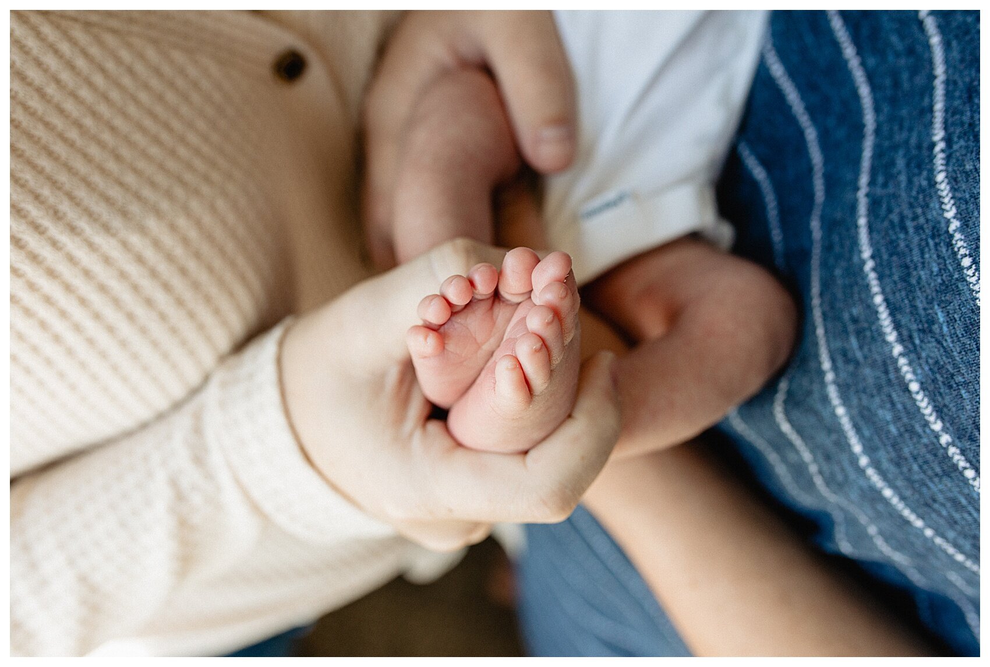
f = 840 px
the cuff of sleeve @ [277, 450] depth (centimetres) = 34
